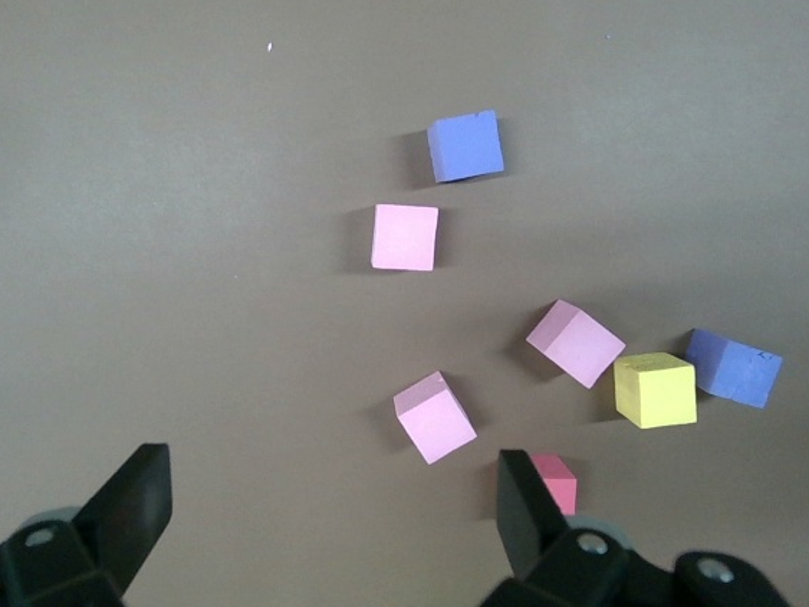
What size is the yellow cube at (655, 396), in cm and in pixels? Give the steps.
Real size ≈ 7.8 cm
Edge pixels: (653, 354), (657, 426)
Size in pixels = √((657 - 653)² + (426 - 354)²) = 72 px
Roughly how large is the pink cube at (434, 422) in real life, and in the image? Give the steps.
Real size ≈ 7.7 cm
Edge pixels: (413, 386), (451, 449)
Size in pixels = √((451 - 413)² + (449 - 386)²) = 74 px
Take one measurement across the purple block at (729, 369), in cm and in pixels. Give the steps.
Real size ≈ 5.9 cm
Edge pixels: (720, 395), (739, 342)
Size in pixels = √((739 - 720)² + (395 - 342)²) = 56 px
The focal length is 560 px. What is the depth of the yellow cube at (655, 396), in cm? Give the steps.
Distance from the camera = focal length × real size / size in pixels = 560 × 7.8 / 72 = 60.7 cm
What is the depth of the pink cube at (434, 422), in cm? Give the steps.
Distance from the camera = focal length × real size / size in pixels = 560 × 7.7 / 74 = 58.3 cm
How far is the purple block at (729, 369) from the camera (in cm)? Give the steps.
Distance from the camera = focal length × real size / size in pixels = 560 × 5.9 / 56 = 59.0 cm
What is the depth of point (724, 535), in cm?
65.8
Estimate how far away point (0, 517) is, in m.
0.64
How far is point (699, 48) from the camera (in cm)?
60.0
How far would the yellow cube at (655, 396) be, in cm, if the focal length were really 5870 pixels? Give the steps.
Distance from the camera = focal length × real size / size in pixels = 5870 × 7.8 / 72 = 635.9 cm
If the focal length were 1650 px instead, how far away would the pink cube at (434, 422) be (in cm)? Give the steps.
Distance from the camera = focal length × real size / size in pixels = 1650 × 7.7 / 74 = 171.7 cm
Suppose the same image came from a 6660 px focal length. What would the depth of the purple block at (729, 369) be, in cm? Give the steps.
Distance from the camera = focal length × real size / size in pixels = 6660 × 5.9 / 56 = 701.7 cm
